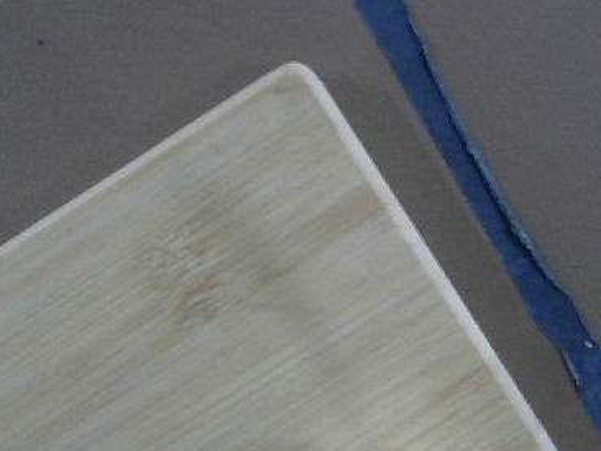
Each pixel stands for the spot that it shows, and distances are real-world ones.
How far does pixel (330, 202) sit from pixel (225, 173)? That's roughly 2.1cm.
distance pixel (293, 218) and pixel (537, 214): roughly 5.5cm
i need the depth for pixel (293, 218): 15.1cm, roughly.
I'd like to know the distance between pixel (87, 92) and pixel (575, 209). It comes to 10.8cm.
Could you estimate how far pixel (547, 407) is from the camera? 16.6cm or so.
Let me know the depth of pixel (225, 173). The depth is 15.1cm.
